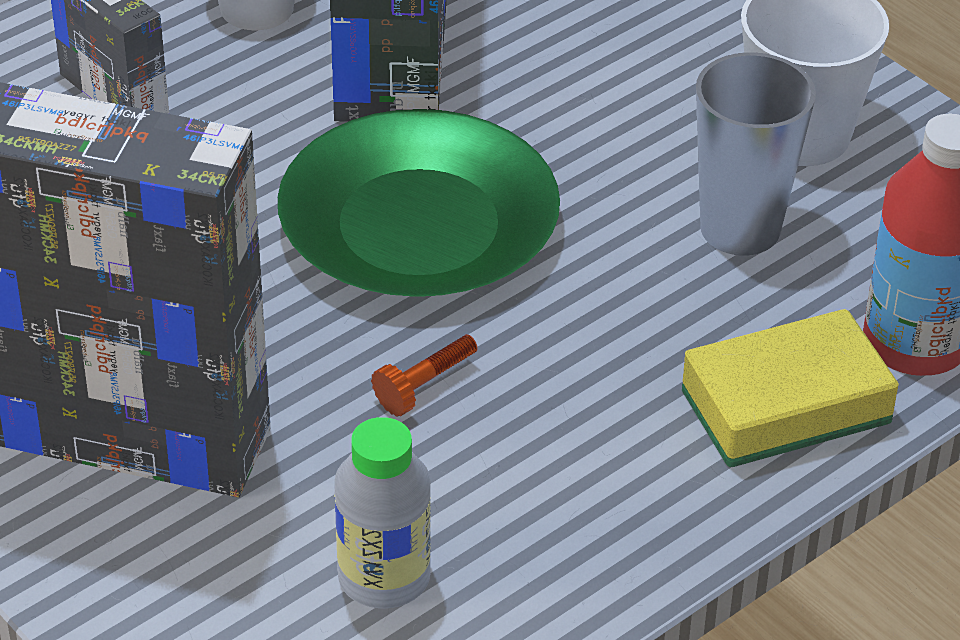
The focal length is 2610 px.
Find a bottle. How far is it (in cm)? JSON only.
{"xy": [383, 517], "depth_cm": 130.0}
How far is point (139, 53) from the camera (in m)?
1.58
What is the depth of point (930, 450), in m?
1.44
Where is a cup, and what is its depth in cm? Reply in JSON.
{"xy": [823, 42], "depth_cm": 161.8}
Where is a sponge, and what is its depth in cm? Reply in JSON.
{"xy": [788, 387], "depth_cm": 142.3}
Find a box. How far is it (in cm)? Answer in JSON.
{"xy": [112, 51], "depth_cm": 158.6}
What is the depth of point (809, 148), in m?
1.59
